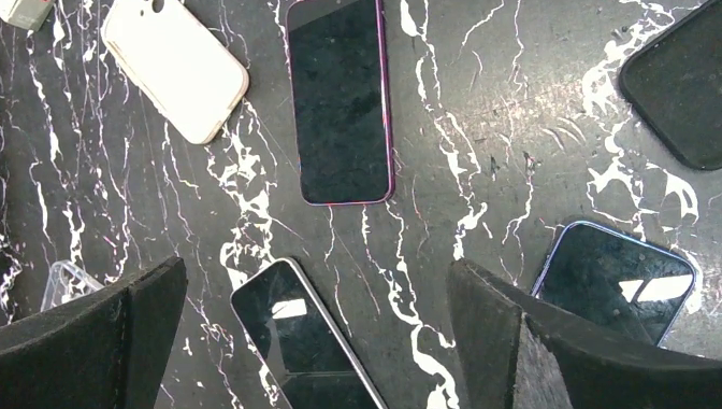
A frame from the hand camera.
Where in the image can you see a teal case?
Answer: I'd need a view that shows the teal case, and this one doesn't.
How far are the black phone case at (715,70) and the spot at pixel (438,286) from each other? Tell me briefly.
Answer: Estimated: 19.5 cm.
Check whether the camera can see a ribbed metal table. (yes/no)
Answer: No.
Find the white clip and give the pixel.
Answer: This image doesn't seem to have a white clip in it.
